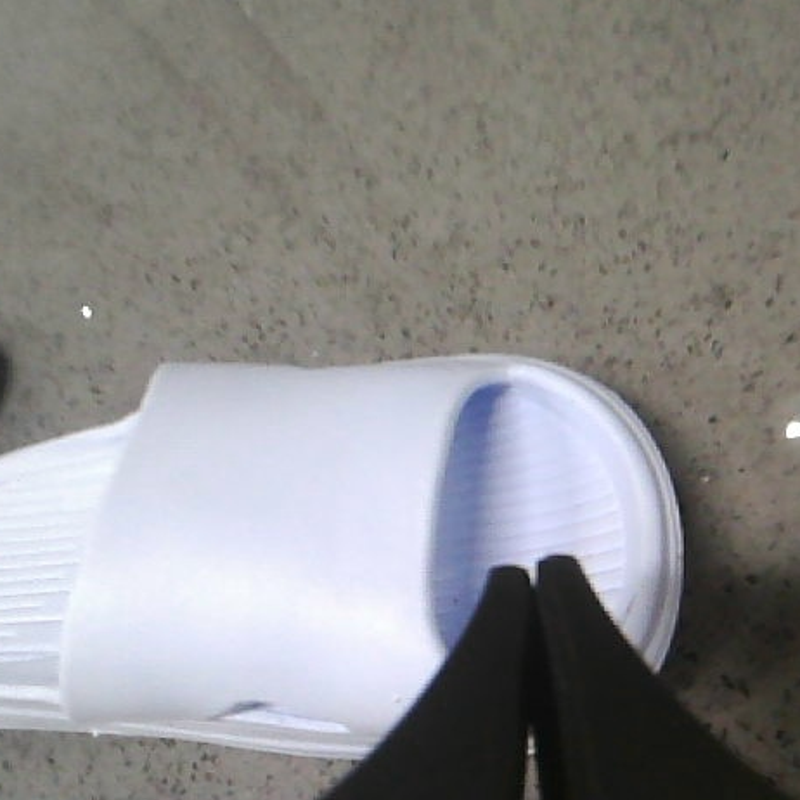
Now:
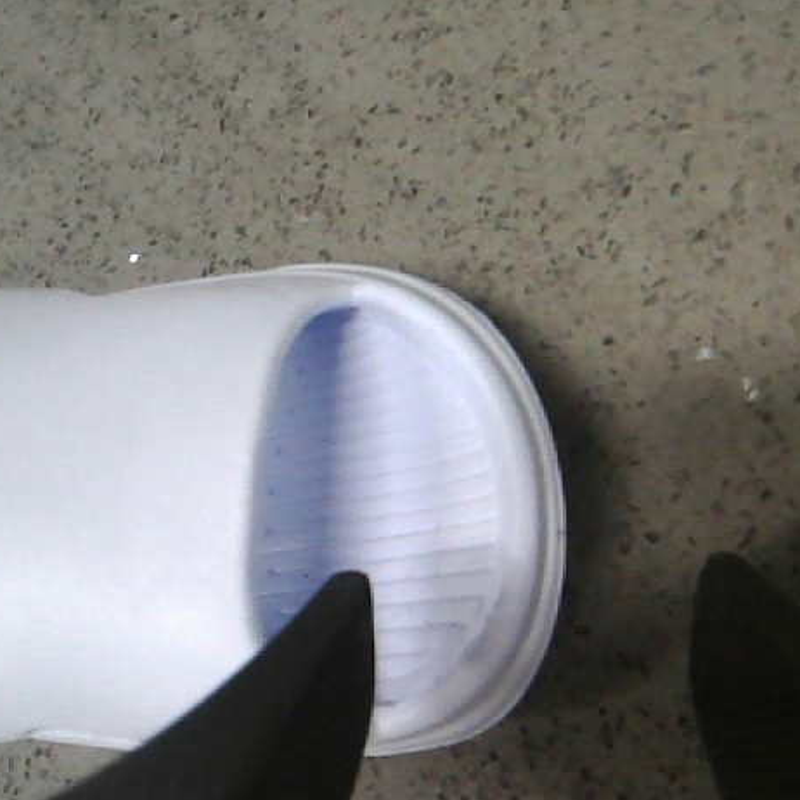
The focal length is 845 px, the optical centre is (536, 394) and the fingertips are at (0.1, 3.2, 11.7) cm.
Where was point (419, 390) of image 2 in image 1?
[559, 449]
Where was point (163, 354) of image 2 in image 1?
[364, 413]
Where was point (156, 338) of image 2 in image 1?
[359, 401]
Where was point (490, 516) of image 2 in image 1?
[618, 546]
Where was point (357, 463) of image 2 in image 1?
[506, 509]
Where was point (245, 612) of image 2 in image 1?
[426, 613]
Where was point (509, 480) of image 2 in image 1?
[636, 515]
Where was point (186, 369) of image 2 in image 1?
[382, 425]
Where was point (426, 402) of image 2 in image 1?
[564, 459]
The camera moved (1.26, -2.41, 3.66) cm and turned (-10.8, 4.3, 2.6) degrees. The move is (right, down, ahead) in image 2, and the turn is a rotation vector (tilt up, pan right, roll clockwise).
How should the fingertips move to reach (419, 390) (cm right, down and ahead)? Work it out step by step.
Same point in image 1: (559, 449)
Lens distortion: small
With the camera's turn undone = (559, 449) rotated by (10.8, -4.3, -2.6) degrees = (494, 289)
Parallax in y = 289 - 390 = -101 px
Pixels from centre = 289 - 394 = -105 px
Depth = (focal length × move down - pixels from centre × move ahead) / parallax = (845 × (-2.41) - (-105) × 3.66) / (-101) = (-2036.45 - (-384.3)) / (-101) = -1652.15 / (-101) = 16.4 cm
Right of the camera = (x - centre x) × depth / focal length = (419 - 536) × 16.4 / 845 = -2.3 cm
Down from the camera = (y - centre y) × depth / focal length = (390 - 394) × 16.4 / 845 = -0.1 cm
Offset = (right, down, depth) - fingertips = (-2.3, -0.1, 16.4) - (0.1, 3.2, 11.7) = (-2.4, -3.3, 4.7) cm
Between the fingers? no
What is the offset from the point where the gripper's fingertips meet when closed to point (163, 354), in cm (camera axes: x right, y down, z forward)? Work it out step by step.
Same point in image 1: (364, 413)
Lens distortion: small
With the camera's turn undone = (364, 413) rotated by (10.8, -4.3, -2.6) degrees = (291, 261)
Parallax in x = 291 - 163 = 128 px
Pixels from centre = 291 - 536 = -245 px
Depth = (focal length × move right - pixels from centre × move ahead) / parallax = (845 × 1.26 - (-245) × 3.66) / 128 = (1064.7 - (-896.7)) / 128 = 1961.4 / 128 = 15.3 cm
Right of the camera = (x - centre x) × depth / focal length = (163 - 536) × 15.3 / 845 = -6.8 cm
Down from the camera = (y - centre y) × depth / focal length = (354 - 394) × 15.3 / 845 = -0.7 cm
Offset = (right, down, depth) - fingertips = (-6.8, -0.7, 15.3) - (0.1, 3.2, 11.7) = (-6.9, -3.9, 3.6) cm
Between the fingers? no
